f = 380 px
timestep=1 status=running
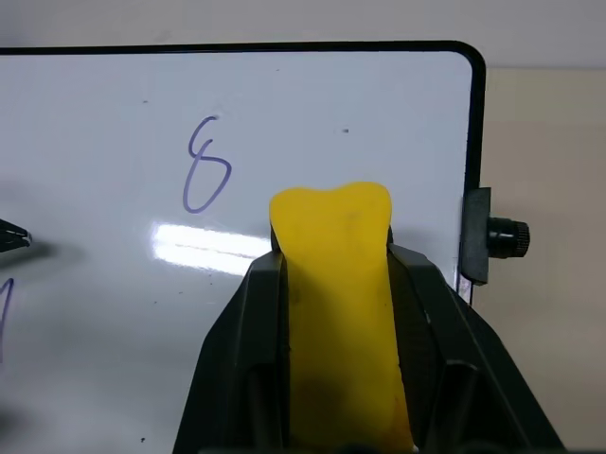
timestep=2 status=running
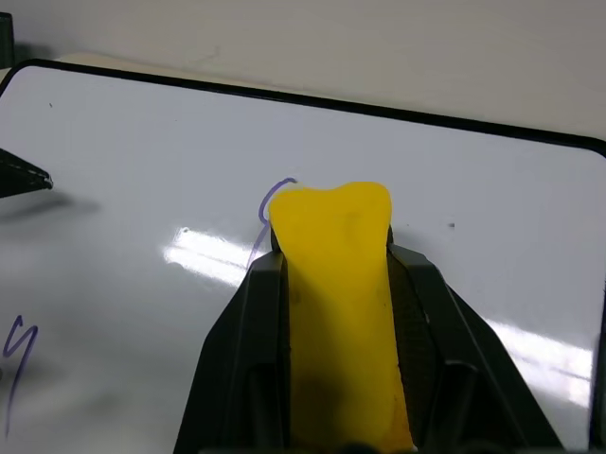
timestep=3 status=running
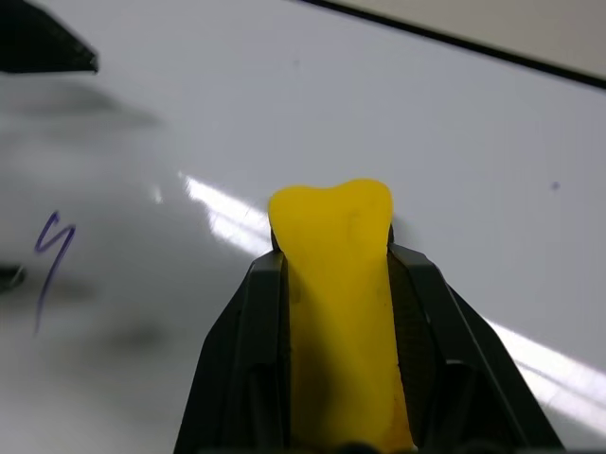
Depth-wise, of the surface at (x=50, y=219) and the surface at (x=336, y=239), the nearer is the surface at (x=336, y=239).
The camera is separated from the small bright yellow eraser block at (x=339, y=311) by 89 mm.
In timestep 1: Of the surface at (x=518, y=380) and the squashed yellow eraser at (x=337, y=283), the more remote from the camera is the squashed yellow eraser at (x=337, y=283).
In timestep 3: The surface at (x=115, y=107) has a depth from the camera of 156 mm.
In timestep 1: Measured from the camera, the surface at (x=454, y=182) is 126 mm away.
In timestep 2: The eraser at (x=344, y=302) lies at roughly 91 mm from the camera.
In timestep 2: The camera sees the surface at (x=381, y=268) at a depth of 94 mm.
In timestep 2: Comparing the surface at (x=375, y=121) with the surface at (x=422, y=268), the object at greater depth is the surface at (x=375, y=121).
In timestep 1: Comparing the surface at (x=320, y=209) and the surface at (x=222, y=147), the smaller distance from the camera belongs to the surface at (x=320, y=209).
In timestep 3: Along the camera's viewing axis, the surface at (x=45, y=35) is 130 mm out.
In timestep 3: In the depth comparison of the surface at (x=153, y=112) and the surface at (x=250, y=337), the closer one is the surface at (x=250, y=337).
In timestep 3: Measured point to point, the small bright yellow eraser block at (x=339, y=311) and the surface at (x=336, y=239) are 19 mm apart.
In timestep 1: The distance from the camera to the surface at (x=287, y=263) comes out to 96 mm.
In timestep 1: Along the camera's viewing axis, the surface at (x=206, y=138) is 151 mm out.
